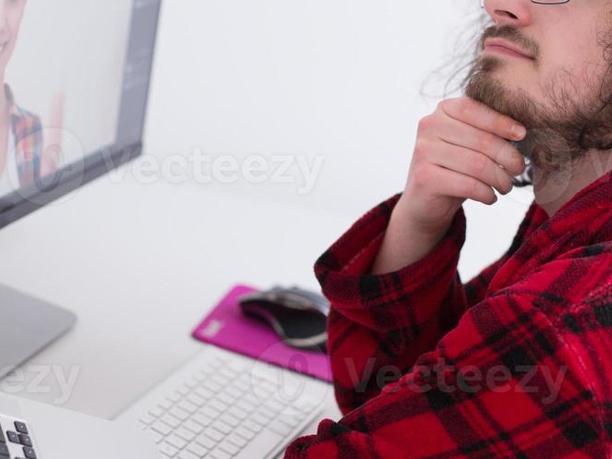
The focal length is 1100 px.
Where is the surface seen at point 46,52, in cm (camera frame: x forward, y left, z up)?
(112, 26, 18)

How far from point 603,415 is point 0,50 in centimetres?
64

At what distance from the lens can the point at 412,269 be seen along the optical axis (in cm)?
119

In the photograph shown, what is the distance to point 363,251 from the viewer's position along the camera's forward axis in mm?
1240

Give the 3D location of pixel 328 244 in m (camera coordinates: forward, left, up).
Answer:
(1.62, -0.03, -0.02)

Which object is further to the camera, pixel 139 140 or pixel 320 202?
pixel 320 202

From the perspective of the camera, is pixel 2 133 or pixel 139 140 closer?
pixel 2 133

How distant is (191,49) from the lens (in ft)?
5.96

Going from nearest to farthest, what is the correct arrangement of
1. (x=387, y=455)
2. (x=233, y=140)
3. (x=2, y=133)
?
(x=387, y=455)
(x=2, y=133)
(x=233, y=140)

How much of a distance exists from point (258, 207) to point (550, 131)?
2.06ft

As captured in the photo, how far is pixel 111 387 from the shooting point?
1144 mm

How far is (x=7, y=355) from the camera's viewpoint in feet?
3.76

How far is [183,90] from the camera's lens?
72.7 inches

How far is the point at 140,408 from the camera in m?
1.10

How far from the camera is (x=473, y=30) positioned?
1.62 m

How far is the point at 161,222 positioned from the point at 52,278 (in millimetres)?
246

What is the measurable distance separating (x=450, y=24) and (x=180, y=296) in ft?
2.24

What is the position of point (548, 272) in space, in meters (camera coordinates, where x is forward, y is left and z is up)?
(0.89, -0.20, -0.03)

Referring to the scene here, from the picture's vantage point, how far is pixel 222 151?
187 centimetres

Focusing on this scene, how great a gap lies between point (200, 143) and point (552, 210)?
77 cm

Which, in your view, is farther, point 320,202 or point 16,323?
point 320,202

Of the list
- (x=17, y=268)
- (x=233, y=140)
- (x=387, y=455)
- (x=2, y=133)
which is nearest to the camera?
(x=387, y=455)

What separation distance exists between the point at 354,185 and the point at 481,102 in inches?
28.0
